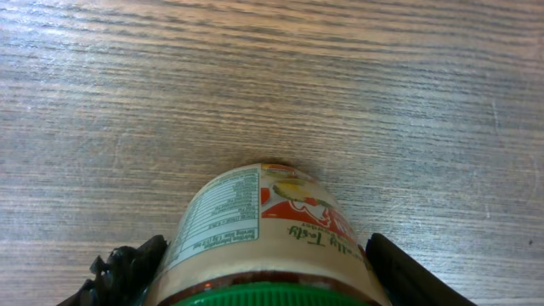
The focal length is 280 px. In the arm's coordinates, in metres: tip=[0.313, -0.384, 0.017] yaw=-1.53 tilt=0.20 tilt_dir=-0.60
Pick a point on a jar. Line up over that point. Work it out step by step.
Jar: at (265, 250)
Where the gripper would land: (263, 213)
Offset right in the image ~ -0.004 m
Offset up in the image ~ 0.020 m (measured in the arm's xy plane; from this camera angle, the point appears below the landing spot)
Image right, in the arm's axes = (cos(yaw), sin(yaw)) = (cos(-1.53), sin(-1.53)) = (0.041, -0.999)
Image up, in the arm's axes = (-sin(yaw), cos(yaw)) = (0.999, 0.041)
Move = offset right * image right + offset up * image up = -0.004 * (0.041, -0.999) + 0.020 * (0.999, 0.041) = (0.020, 0.005) m
Goal = tip + move = (0.313, -0.384) + (0.020, 0.005) = (0.333, -0.379) m
Distance to move = sqrt(0.020**2 + 0.005**2) = 0.021 m
Lined up already (within 0.02 m)? 0.021 >= 0.02, so no
